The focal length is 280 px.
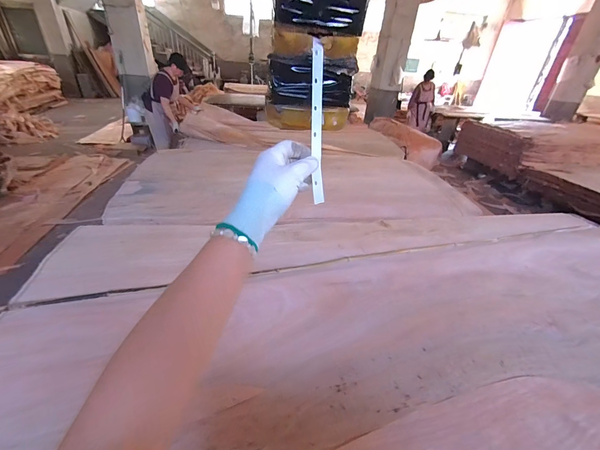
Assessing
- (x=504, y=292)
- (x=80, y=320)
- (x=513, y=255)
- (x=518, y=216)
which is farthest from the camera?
(x=518, y=216)

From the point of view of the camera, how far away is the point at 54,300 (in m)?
0.819

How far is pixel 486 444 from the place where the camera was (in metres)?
0.596

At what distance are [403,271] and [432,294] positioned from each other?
12.8 cm

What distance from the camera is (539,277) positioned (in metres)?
1.068

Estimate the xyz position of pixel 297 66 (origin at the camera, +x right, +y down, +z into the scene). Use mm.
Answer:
(-3, -205, 363)

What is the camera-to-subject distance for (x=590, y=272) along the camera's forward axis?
1.123 metres

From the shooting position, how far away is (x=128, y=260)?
1.027m

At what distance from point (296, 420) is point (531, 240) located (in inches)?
54.05

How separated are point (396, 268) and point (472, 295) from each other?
25.6cm

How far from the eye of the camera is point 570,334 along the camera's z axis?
84.1 centimetres

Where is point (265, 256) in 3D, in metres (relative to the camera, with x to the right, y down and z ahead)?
(-0.124, 0.113, 1.023)

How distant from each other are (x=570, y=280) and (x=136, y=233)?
173.3 cm

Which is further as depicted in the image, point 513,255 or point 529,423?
point 513,255

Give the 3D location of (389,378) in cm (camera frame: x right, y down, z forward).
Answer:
(22.5, 38.5, 70.3)

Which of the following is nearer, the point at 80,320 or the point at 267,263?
the point at 80,320

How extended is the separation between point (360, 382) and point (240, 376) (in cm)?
29.4

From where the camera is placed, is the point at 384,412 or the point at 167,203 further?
the point at 167,203

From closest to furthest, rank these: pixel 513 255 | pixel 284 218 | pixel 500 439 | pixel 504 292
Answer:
pixel 500 439, pixel 504 292, pixel 513 255, pixel 284 218

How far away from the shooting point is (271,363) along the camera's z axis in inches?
28.02

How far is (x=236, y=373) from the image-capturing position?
68.6 cm

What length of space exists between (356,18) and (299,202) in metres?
1.910

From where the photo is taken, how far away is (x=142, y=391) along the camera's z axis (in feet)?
0.662
